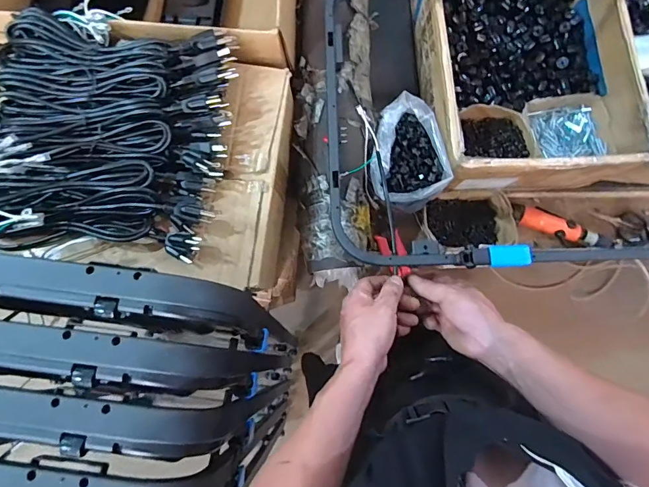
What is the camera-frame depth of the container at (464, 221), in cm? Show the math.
Edges: (423, 223), (516, 216)
Real span parallel to the image plane ≈ 18.6 cm
Span in the image = √((516 − 423)² + (223 − 216)²) = 93 px
Focal length ≈ 400 px
Depth = focal length × real span / span in the image = 400 × 18.6 / 93 = 80.0 cm
